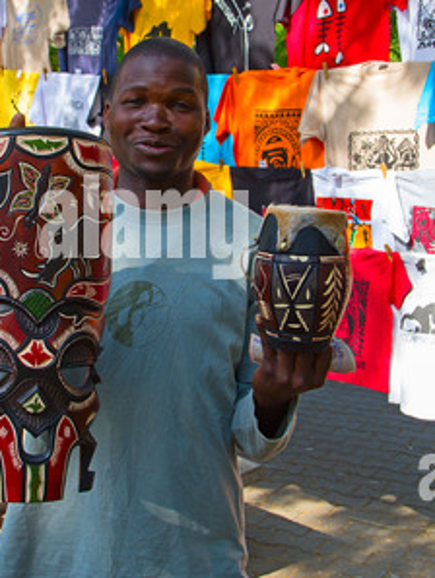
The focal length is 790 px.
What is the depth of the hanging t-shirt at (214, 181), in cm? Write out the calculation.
Endpoints: (196, 161), (232, 198)
Actual size ≈ 27.5 cm
Size in the image = √((232 − 196)² + (198 − 161)²) = 52 px
Distance from the camera = focal length × actual size / size in the image = 790 × 27.5 / 52 = 417.8 cm
